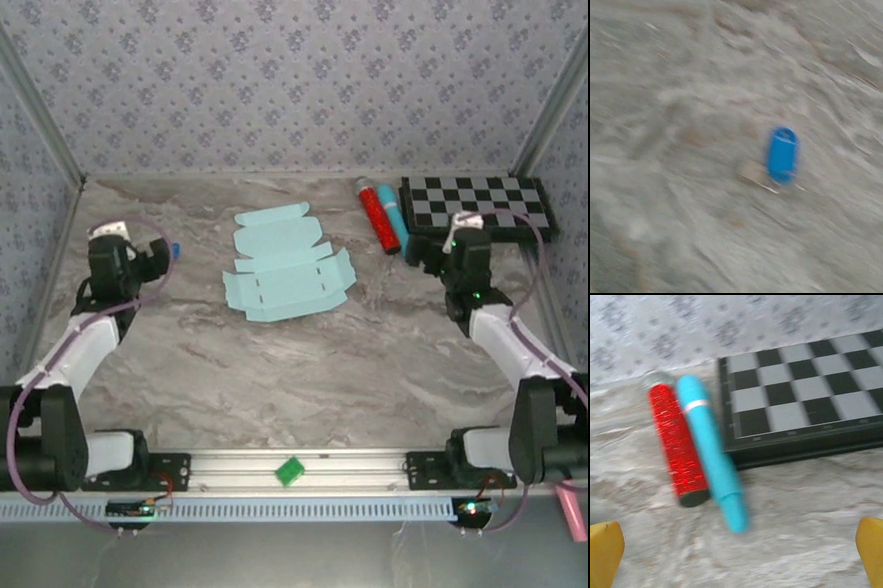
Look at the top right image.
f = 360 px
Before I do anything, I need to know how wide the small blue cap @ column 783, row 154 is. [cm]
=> 2.6 centimeters
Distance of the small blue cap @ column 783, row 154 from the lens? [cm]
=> 28.0 centimeters
